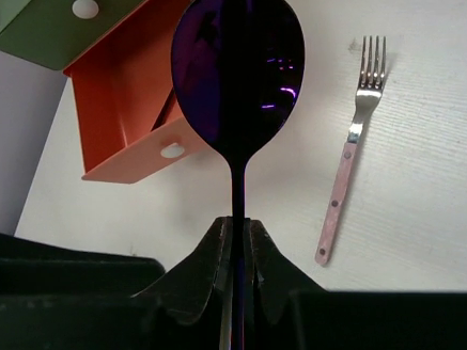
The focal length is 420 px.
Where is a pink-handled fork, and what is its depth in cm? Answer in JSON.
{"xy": [373, 74], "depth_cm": 39.4}
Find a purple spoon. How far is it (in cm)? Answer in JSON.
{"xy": [237, 53], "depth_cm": 12.2}
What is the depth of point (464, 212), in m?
0.333
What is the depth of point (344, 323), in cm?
3.6
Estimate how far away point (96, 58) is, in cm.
47.8
